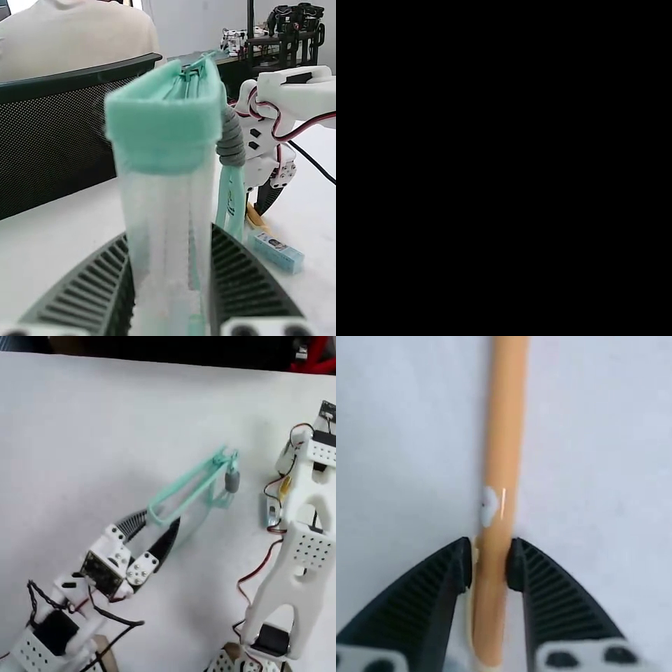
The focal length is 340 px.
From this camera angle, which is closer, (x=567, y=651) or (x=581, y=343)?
(x=567, y=651)

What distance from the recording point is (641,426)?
152 millimetres

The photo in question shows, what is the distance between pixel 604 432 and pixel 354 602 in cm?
13.9

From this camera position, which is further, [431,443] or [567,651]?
[431,443]

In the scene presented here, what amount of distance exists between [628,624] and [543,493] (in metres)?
0.078

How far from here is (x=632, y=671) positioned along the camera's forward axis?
0.252ft

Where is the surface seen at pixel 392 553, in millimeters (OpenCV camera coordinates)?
(-50, 22, 154)

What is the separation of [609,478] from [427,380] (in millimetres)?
90

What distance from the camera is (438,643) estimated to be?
0.102m

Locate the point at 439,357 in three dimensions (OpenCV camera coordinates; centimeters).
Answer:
(-2.6, -6.0, 14.0)

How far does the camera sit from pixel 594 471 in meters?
0.157

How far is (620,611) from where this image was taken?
170 millimetres

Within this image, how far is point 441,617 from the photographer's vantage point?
0.105m

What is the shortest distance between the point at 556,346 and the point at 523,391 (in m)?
0.023

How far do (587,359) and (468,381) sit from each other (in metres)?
0.051

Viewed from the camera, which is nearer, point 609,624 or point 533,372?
point 609,624

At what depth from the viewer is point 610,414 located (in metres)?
0.152

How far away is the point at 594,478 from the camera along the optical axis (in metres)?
0.158

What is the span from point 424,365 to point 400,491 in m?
0.053

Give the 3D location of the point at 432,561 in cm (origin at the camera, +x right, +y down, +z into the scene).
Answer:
(-2.5, 2.0, 11.8)

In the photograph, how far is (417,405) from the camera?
0.143 metres
